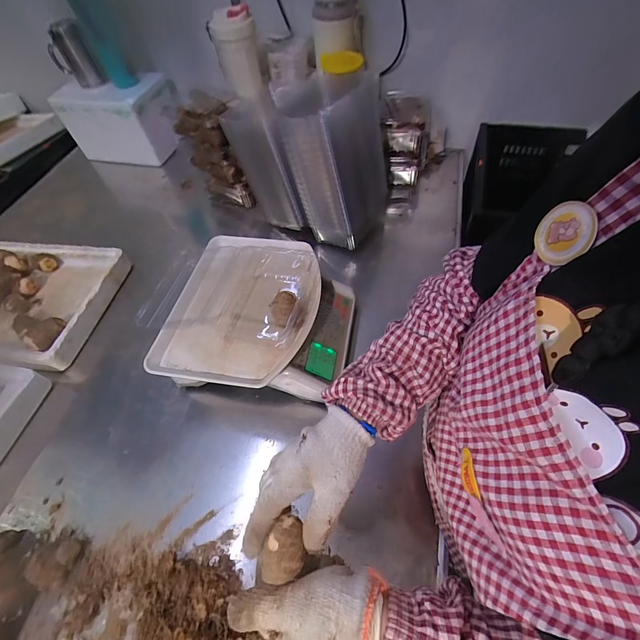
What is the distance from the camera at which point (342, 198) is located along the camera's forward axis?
0.68m

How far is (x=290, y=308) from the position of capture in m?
0.51

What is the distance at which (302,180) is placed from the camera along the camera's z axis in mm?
707

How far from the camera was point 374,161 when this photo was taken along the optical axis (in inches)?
31.07

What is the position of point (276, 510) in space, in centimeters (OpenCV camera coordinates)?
(-3.9, 17.6, 29.7)

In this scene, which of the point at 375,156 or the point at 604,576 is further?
the point at 375,156

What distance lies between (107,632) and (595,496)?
0.58m

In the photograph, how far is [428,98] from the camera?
87.6 cm

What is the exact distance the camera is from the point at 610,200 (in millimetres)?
187

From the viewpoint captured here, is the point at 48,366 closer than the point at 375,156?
Yes

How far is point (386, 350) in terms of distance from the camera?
361mm

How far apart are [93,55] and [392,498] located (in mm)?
1558

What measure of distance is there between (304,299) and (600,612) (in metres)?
0.48

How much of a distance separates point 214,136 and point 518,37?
0.70 m

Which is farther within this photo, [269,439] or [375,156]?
[375,156]

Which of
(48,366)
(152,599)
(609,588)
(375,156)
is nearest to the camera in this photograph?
(609,588)

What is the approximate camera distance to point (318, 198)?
72.2 centimetres

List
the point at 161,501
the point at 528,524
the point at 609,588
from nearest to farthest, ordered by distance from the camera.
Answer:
the point at 609,588, the point at 528,524, the point at 161,501

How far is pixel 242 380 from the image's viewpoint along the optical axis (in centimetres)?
47.7

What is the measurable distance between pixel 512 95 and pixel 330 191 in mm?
577

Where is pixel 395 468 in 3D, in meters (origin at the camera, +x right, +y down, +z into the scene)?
(0.120, 0.236, 0.509)

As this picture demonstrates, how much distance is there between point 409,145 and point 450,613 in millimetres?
969

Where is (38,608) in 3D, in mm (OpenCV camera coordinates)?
(-379, 391, 441)
